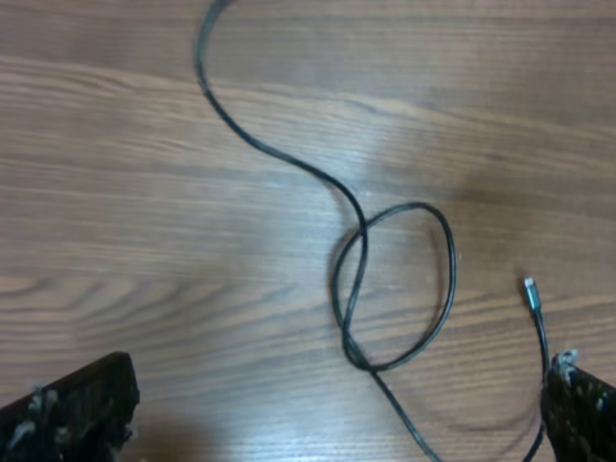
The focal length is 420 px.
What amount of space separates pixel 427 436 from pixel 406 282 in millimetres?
132

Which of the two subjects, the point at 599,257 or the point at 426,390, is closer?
the point at 426,390

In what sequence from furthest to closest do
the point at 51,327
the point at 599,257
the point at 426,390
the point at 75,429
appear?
the point at 599,257 → the point at 426,390 → the point at 51,327 → the point at 75,429

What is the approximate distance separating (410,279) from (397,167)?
0.096 m

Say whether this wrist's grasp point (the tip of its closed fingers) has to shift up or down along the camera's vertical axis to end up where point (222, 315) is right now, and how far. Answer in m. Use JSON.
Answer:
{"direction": "down", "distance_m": 0.032}

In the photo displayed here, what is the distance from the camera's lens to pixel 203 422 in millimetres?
328

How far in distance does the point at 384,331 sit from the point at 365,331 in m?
0.017

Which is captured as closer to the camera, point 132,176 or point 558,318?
point 132,176

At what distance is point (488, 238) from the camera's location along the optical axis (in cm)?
35.9

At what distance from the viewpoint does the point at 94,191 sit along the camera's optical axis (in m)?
0.328

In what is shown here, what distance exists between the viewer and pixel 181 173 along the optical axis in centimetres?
33.5

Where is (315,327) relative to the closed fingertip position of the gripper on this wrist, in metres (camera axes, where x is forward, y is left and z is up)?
(0.245, 0.001, -0.045)

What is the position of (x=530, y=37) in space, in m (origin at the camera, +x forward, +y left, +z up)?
(0.374, -0.211, 0.183)

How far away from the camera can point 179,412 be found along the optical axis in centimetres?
32.6

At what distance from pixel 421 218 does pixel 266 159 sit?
0.140 meters

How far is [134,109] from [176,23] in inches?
3.06

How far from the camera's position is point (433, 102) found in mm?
360

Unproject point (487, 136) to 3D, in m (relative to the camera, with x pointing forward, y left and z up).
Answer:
(0.364, -0.162, 0.085)

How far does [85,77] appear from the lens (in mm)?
332

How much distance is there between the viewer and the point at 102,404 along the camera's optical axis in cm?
8.6

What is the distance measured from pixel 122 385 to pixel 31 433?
2.6 centimetres

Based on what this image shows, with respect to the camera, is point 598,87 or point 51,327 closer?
point 51,327

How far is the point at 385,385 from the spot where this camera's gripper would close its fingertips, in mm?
272

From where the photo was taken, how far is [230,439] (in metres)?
0.329

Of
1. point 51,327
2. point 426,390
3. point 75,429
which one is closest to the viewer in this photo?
point 75,429

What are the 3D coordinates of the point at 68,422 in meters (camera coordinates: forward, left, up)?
(0.077, 0.042, -0.034)

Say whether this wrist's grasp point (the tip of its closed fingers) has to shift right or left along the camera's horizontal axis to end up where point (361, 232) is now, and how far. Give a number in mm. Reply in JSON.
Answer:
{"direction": "right", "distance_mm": 37}
